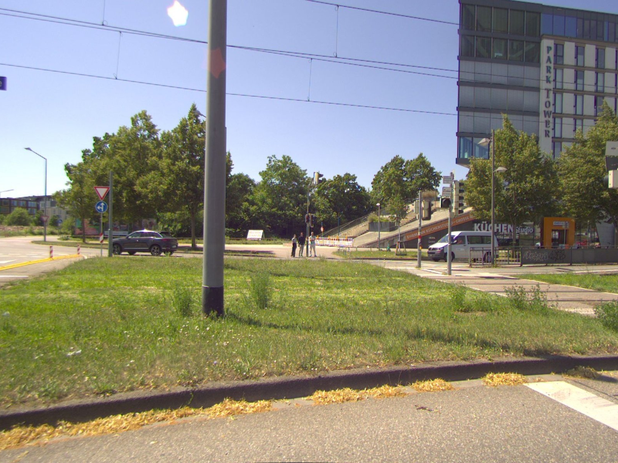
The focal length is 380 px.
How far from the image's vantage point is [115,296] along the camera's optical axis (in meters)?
7.59

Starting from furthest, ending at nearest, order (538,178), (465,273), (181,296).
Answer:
(538,178) > (465,273) > (181,296)

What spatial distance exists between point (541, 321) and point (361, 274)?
8.19 m

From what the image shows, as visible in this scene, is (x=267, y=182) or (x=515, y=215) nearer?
(x=515, y=215)

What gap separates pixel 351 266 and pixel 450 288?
5424 mm

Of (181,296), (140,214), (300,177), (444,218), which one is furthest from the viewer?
(300,177)

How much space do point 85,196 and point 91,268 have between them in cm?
3495

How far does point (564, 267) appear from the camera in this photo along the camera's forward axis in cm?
1804

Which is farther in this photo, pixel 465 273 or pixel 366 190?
pixel 366 190

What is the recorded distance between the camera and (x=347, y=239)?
4646 cm

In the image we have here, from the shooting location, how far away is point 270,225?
6677 cm

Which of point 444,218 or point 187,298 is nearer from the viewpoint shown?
point 187,298

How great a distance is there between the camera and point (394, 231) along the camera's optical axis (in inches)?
1869

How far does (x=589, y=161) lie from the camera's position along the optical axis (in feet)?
113

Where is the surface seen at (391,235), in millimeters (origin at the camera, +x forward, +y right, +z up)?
(45146, 9736, -516)

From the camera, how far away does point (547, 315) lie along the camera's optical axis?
6.40 meters

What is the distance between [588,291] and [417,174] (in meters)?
68.2

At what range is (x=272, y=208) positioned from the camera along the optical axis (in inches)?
2709

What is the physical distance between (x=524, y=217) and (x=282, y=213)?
43.8 metres

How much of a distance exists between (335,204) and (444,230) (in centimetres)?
2735

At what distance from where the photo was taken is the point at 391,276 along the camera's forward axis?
43.4ft

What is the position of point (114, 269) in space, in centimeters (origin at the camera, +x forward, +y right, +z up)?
(1209, -627, -117)

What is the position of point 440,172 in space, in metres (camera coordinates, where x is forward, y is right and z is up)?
(75.92, 25.99, 11.14)
